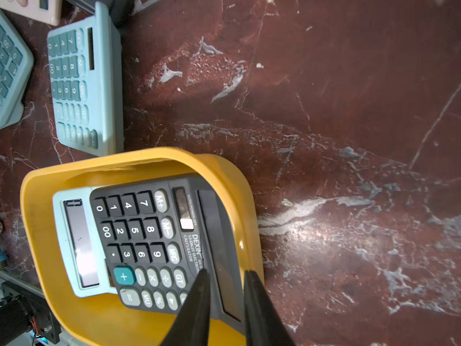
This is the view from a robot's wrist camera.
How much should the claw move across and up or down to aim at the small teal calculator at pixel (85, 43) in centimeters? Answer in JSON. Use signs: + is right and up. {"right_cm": -13.4, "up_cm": 10.5}
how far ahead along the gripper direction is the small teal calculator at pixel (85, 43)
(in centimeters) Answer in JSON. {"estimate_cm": 14.9}
